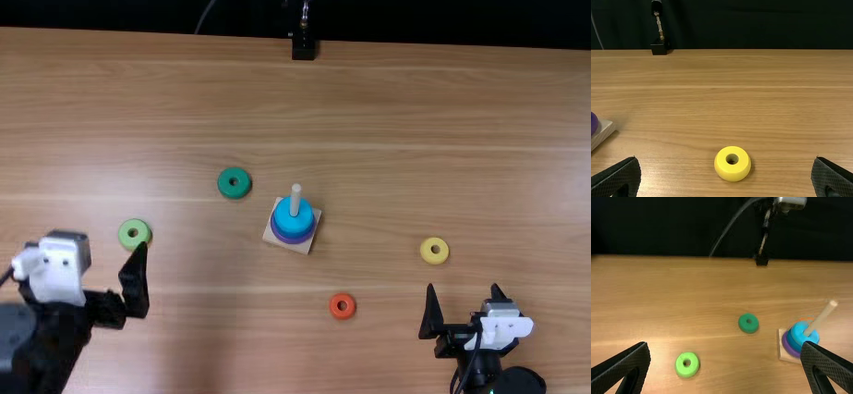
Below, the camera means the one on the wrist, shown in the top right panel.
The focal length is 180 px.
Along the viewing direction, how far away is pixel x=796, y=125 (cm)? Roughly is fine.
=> 31 centimetres
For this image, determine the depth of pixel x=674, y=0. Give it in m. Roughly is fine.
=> 0.63 metres
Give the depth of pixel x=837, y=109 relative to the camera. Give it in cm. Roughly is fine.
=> 34 centimetres
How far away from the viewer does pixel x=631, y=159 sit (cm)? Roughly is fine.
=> 9 centimetres
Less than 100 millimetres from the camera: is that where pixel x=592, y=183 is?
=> yes
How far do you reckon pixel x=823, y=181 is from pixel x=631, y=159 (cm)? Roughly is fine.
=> 9 centimetres
